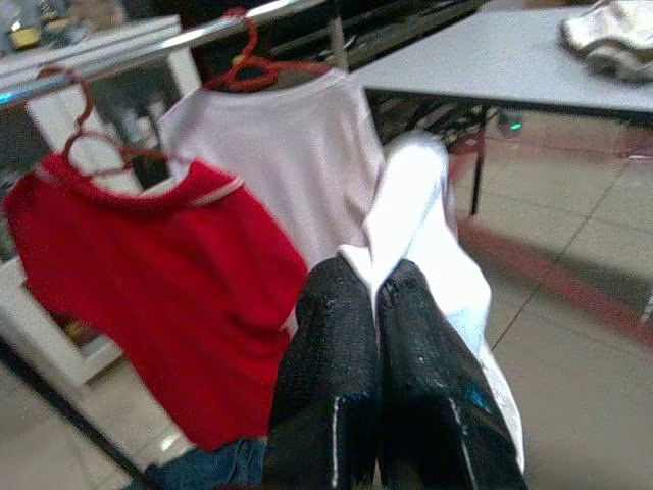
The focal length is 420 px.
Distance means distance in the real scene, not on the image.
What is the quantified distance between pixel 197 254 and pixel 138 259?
0.09 meters

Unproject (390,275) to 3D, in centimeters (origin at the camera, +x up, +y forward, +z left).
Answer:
(-0.6, 8.1, -1.2)

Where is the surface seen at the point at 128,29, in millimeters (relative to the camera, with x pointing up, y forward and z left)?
(543, 1032, 506)

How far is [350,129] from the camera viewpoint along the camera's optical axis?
0.71 metres

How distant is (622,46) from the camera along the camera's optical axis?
68.3 cm

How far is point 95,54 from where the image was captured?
950 mm

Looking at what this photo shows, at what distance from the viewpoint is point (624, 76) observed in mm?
679

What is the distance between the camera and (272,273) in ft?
2.07

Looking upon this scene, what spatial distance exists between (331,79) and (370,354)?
66.2cm

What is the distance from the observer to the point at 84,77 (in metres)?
0.48

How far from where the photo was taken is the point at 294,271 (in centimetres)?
64.9

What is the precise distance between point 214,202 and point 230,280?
0.412 ft

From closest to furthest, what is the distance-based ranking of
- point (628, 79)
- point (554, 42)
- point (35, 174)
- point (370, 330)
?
point (370, 330) → point (35, 174) → point (628, 79) → point (554, 42)

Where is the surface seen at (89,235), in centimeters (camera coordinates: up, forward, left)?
(1.4, 57.9, 33.8)

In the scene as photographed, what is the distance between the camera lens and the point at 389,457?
0.07m

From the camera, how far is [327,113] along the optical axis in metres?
0.69

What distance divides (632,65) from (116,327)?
93.8 cm

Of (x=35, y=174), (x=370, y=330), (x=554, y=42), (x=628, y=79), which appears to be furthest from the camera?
(x=554, y=42)

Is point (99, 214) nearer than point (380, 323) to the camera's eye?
No

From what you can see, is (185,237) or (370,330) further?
(185,237)

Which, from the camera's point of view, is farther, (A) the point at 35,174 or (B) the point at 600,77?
(B) the point at 600,77

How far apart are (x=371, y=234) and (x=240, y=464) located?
3.292 feet

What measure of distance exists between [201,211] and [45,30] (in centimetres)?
91.2
